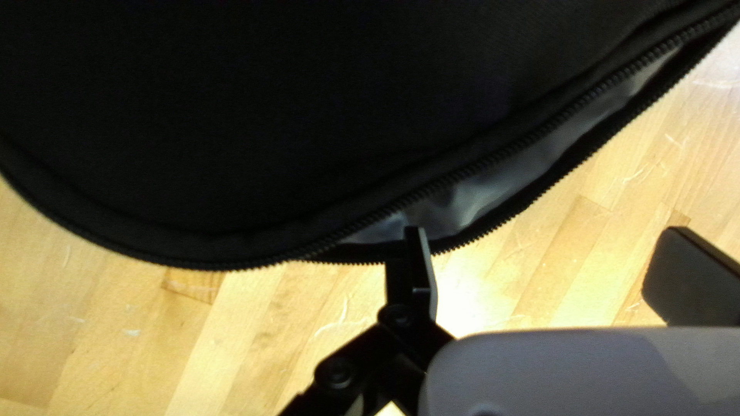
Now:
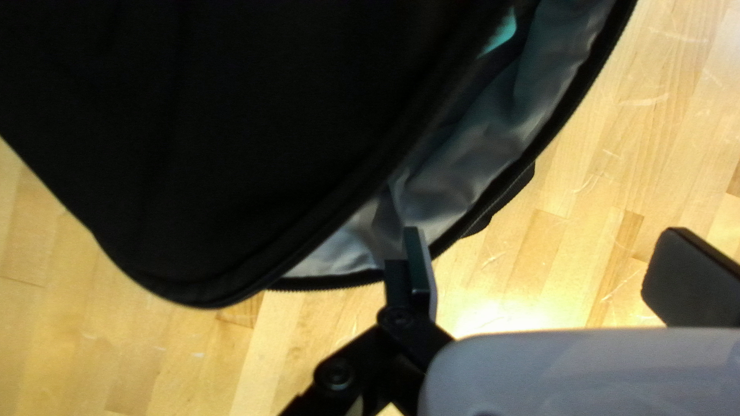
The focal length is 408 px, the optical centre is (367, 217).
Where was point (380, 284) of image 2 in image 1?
[382, 268]
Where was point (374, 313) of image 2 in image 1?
[371, 304]
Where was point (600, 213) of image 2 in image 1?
[646, 209]
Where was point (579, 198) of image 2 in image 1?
[628, 189]
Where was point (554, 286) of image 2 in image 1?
[581, 288]
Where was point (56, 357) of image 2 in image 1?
out of view
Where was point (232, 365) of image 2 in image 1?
[177, 349]
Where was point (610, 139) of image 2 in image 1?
[676, 122]
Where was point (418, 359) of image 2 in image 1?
on the gripper
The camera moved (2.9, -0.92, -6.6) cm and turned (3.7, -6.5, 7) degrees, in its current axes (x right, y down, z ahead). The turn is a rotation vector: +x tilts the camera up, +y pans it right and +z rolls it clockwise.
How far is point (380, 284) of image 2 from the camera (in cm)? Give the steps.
Match in image 1: (382, 268)
Lens distortion: small
With the camera's turn undone = (382, 268) rotated by (-3.7, 6.5, -7) degrees = (437, 291)
Shift in x = 437 − 380 = 57 px
Pixels from centre = 437 − 367 = 70 px
Depth = (focal length × move right − pixels from centre × move ahead) / shift = (408 × 2.9 − 70 × (-6.6)) / 57 = (1183.2 − (-462)) / 57 = 1645.2 / 57 = 28.9 cm
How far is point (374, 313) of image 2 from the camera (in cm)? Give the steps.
Match in image 1: (371, 304)
Lens distortion: small
With the camera's turn undone = (371, 304) rotated by (-3.7, 6.5, -7) degrees = (430, 329)
Shift in x = 430 − 374 = 56 px
Pixels from centre = 430 − 367 = 63 px
Depth = (focal length × move right − pixels from centre × move ahead) / shift = (408 × 2.9 − 63 × (-6.6)) / 56 = (1183.2 − (-415.8)) / 56 = 1599 / 56 = 28.6 cm
